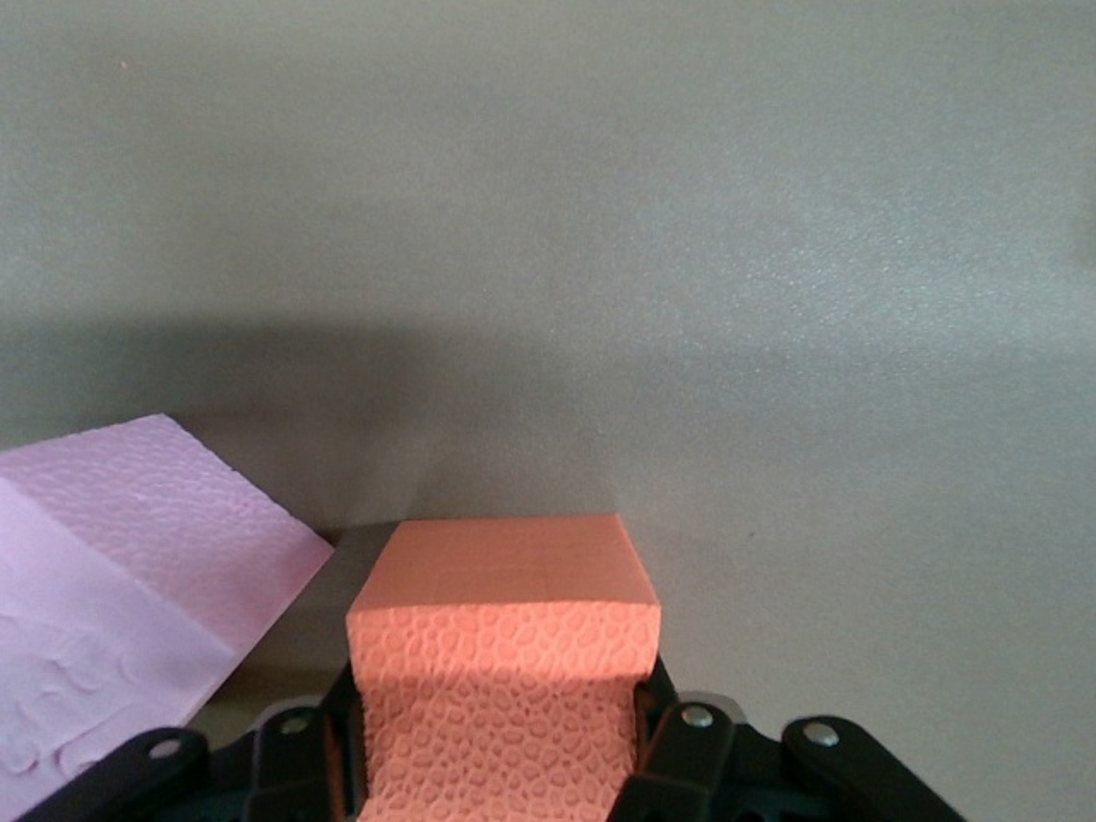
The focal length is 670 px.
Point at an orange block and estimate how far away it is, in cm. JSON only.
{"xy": [504, 634], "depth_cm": 12.4}
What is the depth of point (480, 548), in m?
0.155
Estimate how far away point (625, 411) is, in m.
0.180
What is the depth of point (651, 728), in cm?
12.1
